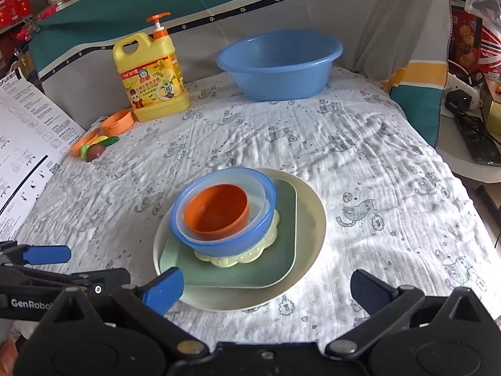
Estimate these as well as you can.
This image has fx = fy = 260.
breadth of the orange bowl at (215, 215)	66 millimeters
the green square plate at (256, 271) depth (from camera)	232 millimeters
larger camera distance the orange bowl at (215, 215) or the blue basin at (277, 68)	the blue basin
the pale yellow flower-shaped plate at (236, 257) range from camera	240 millimeters
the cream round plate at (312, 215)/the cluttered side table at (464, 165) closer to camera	the cream round plate
